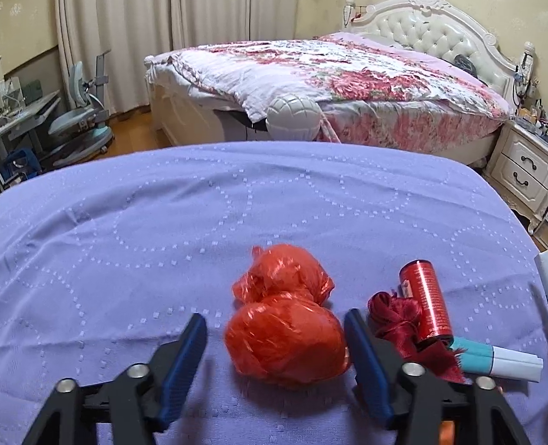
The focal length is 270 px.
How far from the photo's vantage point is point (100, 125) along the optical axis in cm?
178.8

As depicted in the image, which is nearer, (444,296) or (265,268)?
(265,268)

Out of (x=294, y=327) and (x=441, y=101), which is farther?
(x=441, y=101)

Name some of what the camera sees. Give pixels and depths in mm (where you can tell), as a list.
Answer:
- teal-and-white tube (501,359)
- purple cloth (141,242): 180 mm
- red can (425,298): 125 mm

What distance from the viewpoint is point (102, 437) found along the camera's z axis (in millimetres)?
79

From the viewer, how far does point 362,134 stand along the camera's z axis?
1.893 feet

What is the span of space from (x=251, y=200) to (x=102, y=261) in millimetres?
127

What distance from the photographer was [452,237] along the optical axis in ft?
0.61

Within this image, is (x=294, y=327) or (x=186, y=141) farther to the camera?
(x=186, y=141)

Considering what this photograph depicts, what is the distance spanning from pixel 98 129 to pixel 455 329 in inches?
95.32

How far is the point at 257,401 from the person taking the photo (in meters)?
0.10

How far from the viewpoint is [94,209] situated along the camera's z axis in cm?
20.7

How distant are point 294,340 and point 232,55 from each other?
39.74 inches

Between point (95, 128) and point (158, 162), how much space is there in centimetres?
217.8

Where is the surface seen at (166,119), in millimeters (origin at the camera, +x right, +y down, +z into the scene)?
(-724, -717, 1613)

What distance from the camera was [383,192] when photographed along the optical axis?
228 mm

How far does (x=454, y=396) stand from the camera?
0.06 m

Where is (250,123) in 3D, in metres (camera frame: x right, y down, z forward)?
(-0.046, -0.196, 0.497)
